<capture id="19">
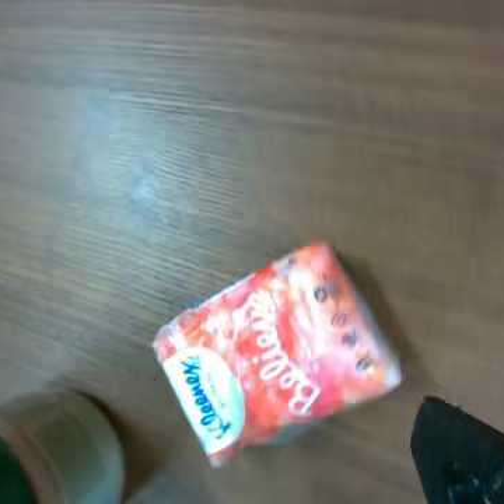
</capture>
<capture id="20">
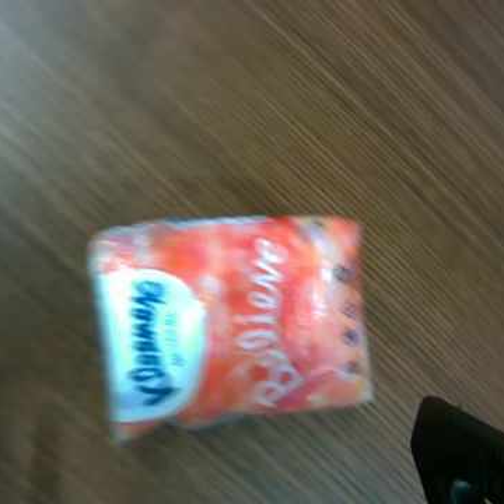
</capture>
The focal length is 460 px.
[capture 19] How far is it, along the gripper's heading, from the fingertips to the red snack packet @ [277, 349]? 52 mm
